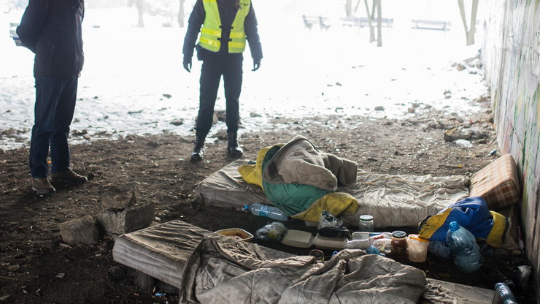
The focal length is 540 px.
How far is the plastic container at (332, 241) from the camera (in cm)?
387.5
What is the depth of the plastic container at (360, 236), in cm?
391.4
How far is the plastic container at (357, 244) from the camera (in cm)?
376.8
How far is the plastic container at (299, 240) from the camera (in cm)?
392.8
